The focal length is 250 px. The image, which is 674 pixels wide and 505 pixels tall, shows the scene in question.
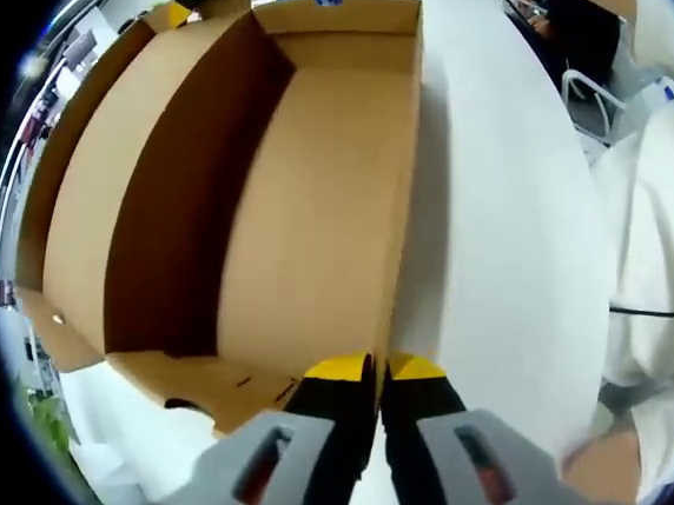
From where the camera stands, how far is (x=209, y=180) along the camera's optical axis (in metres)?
0.172

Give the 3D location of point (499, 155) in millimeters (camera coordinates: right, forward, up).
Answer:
(133, 163, 81)

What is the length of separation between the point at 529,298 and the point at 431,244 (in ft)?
0.281

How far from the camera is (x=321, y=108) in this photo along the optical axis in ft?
0.638

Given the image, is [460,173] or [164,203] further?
[460,173]

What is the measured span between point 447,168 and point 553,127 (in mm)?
147

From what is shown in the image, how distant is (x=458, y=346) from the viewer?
0.468 ft

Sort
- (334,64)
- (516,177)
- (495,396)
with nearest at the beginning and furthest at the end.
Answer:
(495,396)
(516,177)
(334,64)

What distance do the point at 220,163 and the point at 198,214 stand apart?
0.048 meters

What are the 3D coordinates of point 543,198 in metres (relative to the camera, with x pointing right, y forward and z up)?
(0.167, 0.147, 0.044)

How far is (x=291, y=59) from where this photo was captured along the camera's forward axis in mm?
199

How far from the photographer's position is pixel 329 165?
18.3 cm

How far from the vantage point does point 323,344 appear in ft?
0.513

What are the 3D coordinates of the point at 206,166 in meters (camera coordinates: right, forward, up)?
(-0.102, 0.164, 0.064)

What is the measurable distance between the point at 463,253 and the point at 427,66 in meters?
0.209

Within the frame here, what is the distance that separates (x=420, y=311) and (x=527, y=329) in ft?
0.274

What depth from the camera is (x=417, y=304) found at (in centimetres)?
15.5

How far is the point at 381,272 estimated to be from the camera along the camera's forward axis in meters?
0.161

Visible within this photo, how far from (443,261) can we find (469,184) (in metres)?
0.065

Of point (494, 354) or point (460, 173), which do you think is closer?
point (494, 354)

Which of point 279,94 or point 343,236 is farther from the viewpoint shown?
point 279,94

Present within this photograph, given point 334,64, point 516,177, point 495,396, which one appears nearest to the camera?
point 495,396

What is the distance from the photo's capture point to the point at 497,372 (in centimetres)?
13.1
